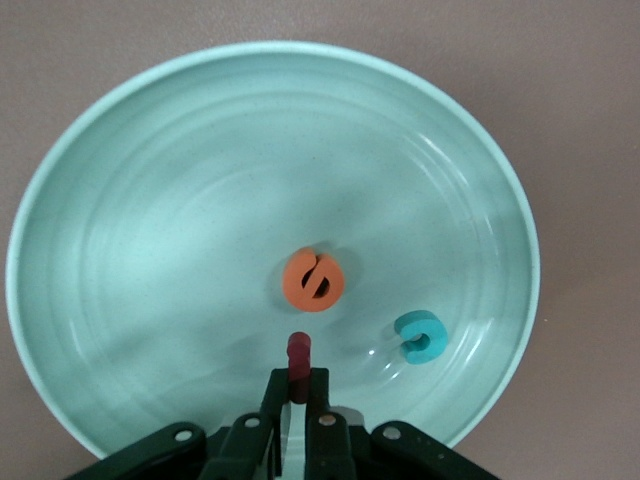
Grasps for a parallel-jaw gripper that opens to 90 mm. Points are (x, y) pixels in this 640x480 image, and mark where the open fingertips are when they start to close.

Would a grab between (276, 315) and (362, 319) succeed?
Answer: No

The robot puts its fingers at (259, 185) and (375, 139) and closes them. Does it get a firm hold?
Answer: No

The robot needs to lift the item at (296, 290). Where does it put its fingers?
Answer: [[257, 298], [366, 261]]

